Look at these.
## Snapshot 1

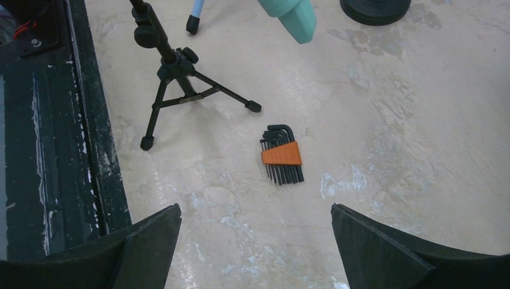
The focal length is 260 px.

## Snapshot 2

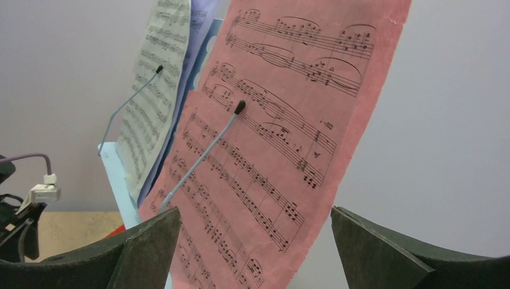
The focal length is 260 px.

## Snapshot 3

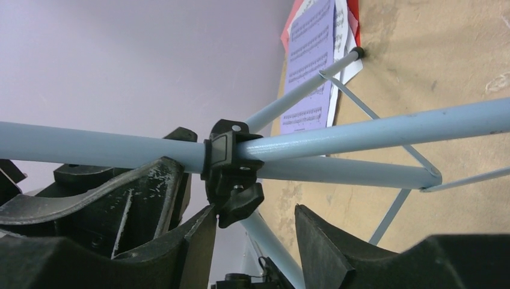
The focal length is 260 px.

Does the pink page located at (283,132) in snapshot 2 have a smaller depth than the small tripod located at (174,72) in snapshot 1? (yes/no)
Yes

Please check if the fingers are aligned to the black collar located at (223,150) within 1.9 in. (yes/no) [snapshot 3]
Yes

